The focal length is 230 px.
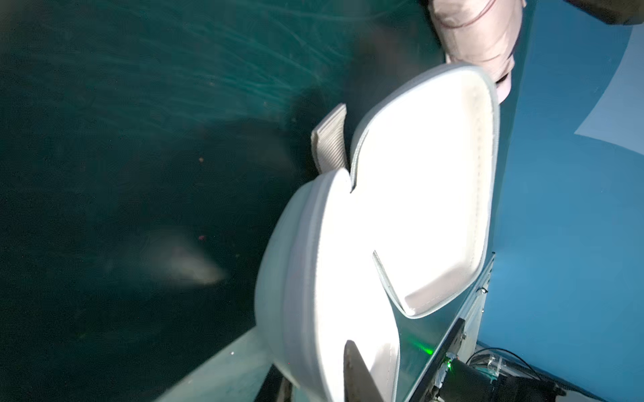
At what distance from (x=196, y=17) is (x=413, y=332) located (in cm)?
29.2

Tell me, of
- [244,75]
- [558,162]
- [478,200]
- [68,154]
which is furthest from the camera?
[558,162]

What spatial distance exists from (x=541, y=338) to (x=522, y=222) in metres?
0.307

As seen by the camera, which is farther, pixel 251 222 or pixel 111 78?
pixel 251 222

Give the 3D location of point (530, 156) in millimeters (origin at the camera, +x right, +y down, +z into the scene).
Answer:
(380, -102, 401)

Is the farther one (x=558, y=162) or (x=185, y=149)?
(x=558, y=162)

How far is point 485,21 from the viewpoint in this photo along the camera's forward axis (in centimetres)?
13.9

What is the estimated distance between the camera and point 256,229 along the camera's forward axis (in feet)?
0.302

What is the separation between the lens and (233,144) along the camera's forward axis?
7.8cm

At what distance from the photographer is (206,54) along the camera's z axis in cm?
6.8

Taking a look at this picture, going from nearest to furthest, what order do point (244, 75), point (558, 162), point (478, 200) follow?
point (244, 75) < point (478, 200) < point (558, 162)

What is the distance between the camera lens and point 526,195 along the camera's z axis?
431mm

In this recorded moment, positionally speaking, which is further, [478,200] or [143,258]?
[478,200]

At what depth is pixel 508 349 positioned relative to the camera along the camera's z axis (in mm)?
614

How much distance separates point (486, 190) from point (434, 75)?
4.50 inches

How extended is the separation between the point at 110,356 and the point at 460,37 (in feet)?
0.755

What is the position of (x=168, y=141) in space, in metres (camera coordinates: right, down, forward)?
(-0.043, -0.021, 0.066)

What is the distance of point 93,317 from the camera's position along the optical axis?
2.49 inches

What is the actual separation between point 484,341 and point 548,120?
1.879ft

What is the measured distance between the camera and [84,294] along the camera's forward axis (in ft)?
0.200

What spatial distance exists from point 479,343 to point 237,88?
87.0 centimetres

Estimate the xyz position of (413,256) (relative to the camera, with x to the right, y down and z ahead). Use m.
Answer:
(0.075, 0.029, 0.177)

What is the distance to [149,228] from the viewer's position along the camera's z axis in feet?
0.222
